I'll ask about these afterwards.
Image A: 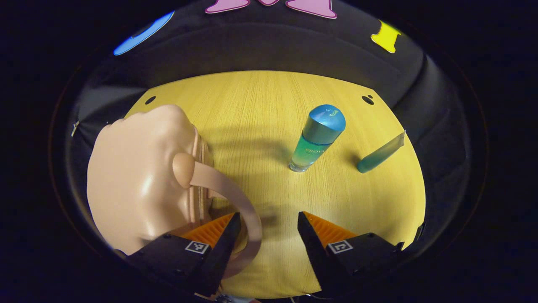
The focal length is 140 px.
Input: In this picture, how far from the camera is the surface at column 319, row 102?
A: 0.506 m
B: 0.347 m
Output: B: 0.347 m
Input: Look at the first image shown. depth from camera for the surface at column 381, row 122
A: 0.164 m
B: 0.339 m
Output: B: 0.339 m
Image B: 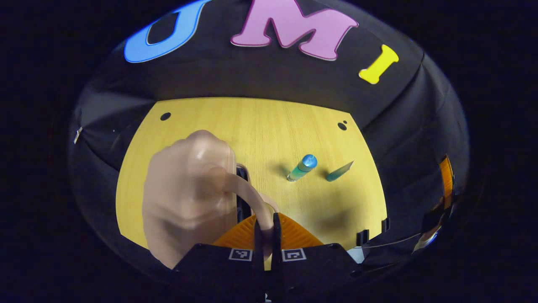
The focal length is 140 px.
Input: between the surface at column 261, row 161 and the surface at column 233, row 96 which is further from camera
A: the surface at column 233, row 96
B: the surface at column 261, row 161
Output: A: the surface at column 233, row 96
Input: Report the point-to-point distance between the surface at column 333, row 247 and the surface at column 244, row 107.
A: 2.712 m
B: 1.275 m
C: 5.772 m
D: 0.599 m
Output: D: 0.599 m
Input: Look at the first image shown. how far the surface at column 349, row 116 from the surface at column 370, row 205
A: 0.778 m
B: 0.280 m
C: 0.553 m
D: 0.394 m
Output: B: 0.280 m
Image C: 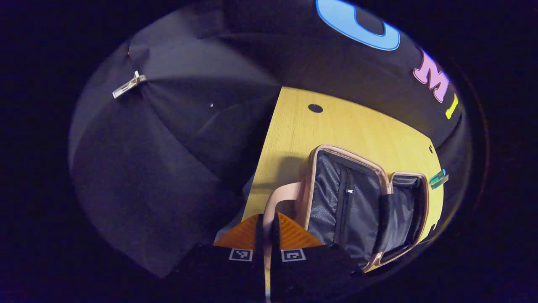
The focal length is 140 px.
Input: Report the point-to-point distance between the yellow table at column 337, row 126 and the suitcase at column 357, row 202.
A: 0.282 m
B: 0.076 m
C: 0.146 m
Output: A: 0.282 m
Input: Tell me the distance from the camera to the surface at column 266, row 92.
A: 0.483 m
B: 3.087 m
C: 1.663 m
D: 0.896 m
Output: A: 0.483 m
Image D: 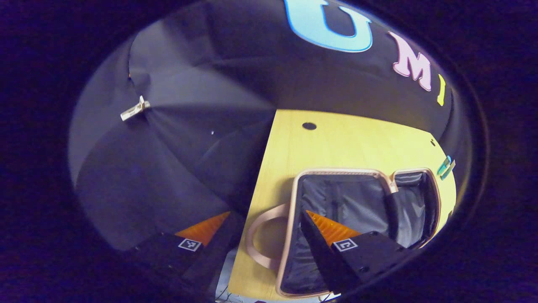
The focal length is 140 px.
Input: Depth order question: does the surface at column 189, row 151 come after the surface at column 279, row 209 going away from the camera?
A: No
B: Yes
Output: B: Yes
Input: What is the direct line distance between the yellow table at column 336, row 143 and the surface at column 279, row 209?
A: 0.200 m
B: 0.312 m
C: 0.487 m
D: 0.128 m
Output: B: 0.312 m
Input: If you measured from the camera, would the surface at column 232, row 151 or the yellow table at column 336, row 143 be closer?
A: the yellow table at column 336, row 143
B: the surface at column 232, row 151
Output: A: the yellow table at column 336, row 143
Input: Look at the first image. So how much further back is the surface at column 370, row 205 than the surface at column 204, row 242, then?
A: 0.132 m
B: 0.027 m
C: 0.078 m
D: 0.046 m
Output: A: 0.132 m
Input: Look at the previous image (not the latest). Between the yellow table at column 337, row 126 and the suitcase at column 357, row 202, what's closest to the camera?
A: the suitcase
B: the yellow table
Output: A: the suitcase
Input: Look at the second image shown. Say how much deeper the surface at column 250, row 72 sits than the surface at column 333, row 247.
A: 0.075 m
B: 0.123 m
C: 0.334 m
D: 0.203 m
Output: C: 0.334 m
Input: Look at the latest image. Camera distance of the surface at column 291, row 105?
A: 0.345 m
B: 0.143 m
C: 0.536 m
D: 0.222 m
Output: C: 0.536 m
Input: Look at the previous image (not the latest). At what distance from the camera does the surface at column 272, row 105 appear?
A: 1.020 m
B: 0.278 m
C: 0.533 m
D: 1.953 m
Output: C: 0.533 m
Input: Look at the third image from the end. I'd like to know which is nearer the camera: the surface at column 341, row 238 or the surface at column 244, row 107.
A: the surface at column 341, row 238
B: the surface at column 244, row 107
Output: A: the surface at column 341, row 238
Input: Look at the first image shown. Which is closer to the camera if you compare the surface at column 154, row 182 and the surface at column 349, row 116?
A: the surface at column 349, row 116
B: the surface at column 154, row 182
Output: B: the surface at column 154, row 182
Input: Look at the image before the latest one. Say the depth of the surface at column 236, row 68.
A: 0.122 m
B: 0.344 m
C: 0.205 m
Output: B: 0.344 m
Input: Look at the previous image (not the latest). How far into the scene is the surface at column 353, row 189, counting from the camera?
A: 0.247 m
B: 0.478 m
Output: A: 0.247 m
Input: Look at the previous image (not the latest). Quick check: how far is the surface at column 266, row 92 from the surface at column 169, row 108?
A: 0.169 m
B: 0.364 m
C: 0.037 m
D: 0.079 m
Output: B: 0.364 m
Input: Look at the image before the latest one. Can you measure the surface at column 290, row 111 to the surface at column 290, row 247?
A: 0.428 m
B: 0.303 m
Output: A: 0.428 m
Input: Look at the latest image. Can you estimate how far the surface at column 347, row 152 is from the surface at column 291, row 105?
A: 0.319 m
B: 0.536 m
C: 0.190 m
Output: A: 0.319 m
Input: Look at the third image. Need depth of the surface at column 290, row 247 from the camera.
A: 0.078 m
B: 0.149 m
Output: A: 0.078 m
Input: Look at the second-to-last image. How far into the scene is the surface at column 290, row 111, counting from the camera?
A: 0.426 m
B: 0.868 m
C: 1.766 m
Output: A: 0.426 m
